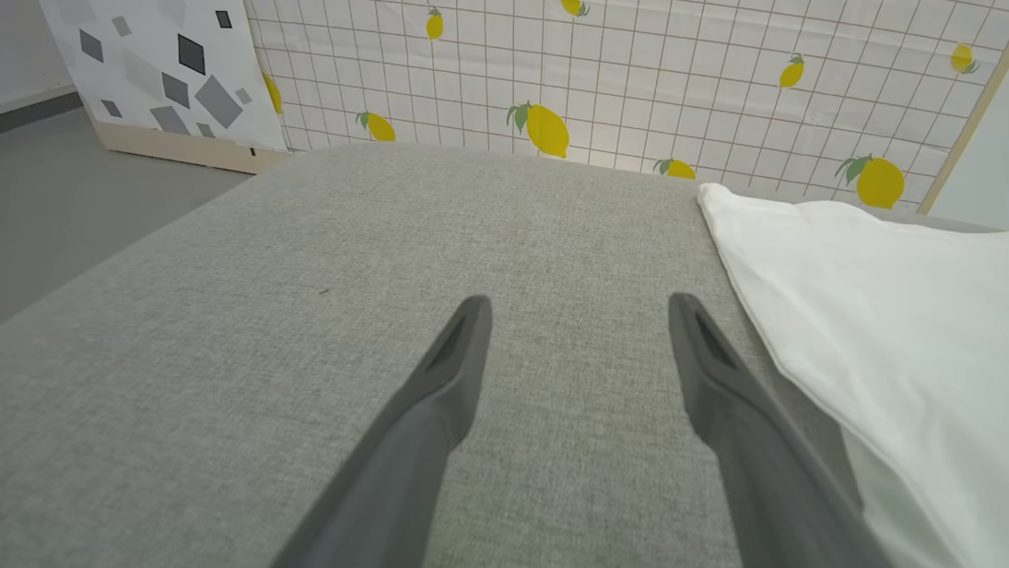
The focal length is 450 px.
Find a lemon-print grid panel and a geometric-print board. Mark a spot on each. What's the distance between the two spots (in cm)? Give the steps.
Lemon-print grid panel: pixel (618, 54), depth ≈ 73.8 cm
Geometric-print board: pixel (149, 45), depth ≈ 89.1 cm
Offset in the image plane ≈ 95.7 cm
Depth offset = 89.1 - 73.8 = 15.3 cm
Straight-line distance = sqrt(offset in the image plane^2 + depth offset^2) = sqrt(95.7^2 + 15.3^2) = 96.9 cm
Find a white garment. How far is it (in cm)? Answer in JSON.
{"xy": [940, 349], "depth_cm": 18.3}
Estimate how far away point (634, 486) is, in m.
0.134
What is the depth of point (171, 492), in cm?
13.0
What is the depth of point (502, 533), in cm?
12.4
